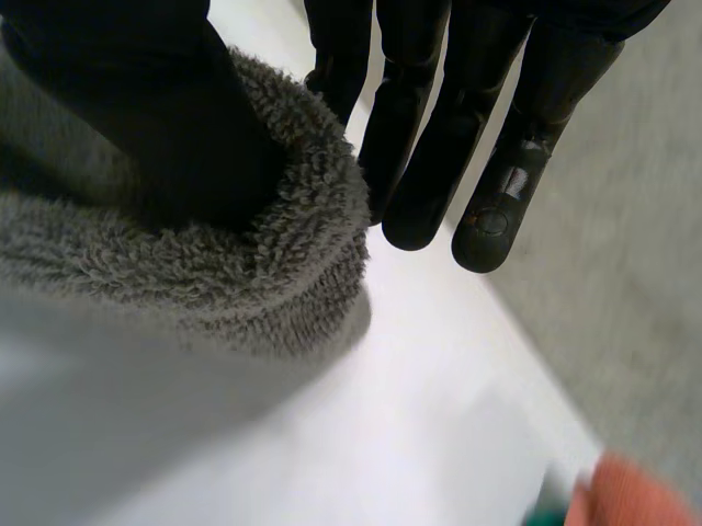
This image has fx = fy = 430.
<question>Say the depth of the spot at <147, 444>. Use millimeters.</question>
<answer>168 mm</answer>
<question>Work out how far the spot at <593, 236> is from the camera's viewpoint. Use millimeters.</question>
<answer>578 mm</answer>
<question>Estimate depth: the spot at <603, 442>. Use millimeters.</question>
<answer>595 mm</answer>
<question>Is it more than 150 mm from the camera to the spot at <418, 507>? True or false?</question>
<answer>true</answer>
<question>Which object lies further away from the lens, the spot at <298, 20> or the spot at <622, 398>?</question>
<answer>the spot at <298, 20></answer>
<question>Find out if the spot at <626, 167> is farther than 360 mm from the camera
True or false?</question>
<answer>true</answer>
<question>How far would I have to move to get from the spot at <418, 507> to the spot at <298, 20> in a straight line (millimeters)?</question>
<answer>767 mm</answer>
